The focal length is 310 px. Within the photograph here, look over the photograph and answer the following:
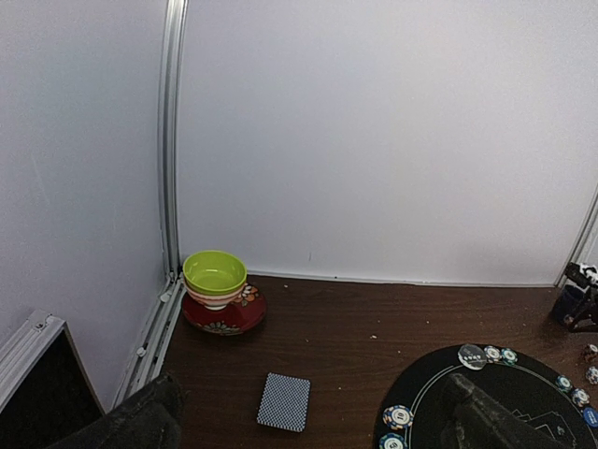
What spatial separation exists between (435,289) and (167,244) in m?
0.629

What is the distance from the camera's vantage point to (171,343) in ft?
1.518

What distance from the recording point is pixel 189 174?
0.594 metres

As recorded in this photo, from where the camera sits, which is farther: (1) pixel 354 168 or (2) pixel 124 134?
(1) pixel 354 168

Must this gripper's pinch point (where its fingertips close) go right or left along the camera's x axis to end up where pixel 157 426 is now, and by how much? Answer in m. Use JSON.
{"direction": "left", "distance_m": 0.049}

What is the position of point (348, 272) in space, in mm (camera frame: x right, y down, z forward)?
(95, 88, 715)

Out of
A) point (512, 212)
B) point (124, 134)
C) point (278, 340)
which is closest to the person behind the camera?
point (124, 134)

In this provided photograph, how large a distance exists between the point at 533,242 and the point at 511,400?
0.490 m

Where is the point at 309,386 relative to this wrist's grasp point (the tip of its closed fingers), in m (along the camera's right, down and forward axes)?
(0.004, 0.176, 0.342)

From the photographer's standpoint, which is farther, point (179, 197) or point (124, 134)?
point (179, 197)

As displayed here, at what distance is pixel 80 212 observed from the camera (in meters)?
0.305

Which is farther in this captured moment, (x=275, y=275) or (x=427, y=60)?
(x=275, y=275)

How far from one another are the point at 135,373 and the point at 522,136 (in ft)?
3.014

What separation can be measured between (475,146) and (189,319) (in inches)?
26.30

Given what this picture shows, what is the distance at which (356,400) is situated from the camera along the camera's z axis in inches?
16.56

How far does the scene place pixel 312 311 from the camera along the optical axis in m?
0.593

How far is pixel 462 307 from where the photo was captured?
662mm

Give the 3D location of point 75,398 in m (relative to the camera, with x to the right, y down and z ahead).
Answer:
(-0.222, 0.158, 0.217)

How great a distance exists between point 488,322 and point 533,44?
650mm

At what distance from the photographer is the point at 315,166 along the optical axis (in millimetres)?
607

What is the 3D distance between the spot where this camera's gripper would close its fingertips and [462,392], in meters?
0.049

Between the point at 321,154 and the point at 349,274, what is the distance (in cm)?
28.5

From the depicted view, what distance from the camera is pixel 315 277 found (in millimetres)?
700

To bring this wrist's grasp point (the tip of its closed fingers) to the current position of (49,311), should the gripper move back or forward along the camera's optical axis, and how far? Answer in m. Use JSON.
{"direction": "forward", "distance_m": 0.151}

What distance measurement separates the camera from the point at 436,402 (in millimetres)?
421

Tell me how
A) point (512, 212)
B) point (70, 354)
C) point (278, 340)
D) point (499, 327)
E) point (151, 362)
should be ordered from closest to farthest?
point (70, 354) < point (151, 362) < point (278, 340) < point (499, 327) < point (512, 212)

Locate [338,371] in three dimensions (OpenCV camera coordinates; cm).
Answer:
(5.1, 22.0, 47.0)
